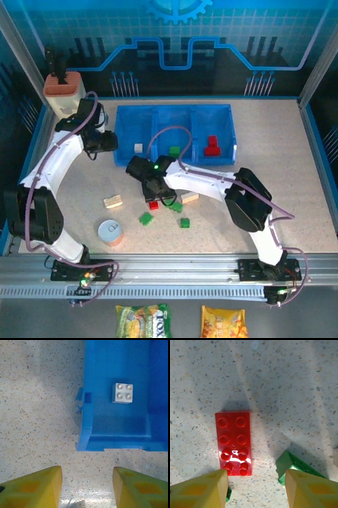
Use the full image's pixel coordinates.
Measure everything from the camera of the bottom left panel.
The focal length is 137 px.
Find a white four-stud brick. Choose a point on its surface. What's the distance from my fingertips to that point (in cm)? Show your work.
Where the fingertips would meet: at (87, 473), depth ≈ 9.3 cm
White four-stud brick: at (123, 392), depth ≈ 23.5 cm
Forward = object depth - fingertip depth = 23.5 - 9.3 = 14.2 cm
Right of the fingertips ≈ 6.4 cm
Down from the fingertips ≈ -8.7 cm
Straight-line distance = √(forward² + right² + down²) = √(14.2² + 6.4² + (-8.7)²) = 17.8 cm
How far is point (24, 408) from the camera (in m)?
0.23
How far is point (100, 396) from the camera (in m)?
0.25
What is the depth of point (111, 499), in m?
0.26
